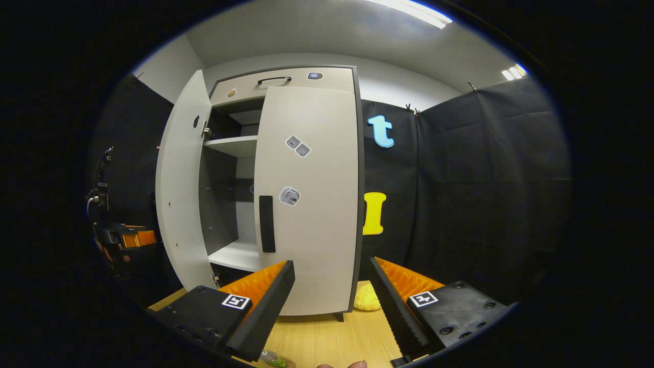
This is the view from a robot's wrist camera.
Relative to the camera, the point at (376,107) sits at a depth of 43 in.
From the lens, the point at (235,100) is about 16 in away.
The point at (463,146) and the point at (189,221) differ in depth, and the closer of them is the point at (189,221).
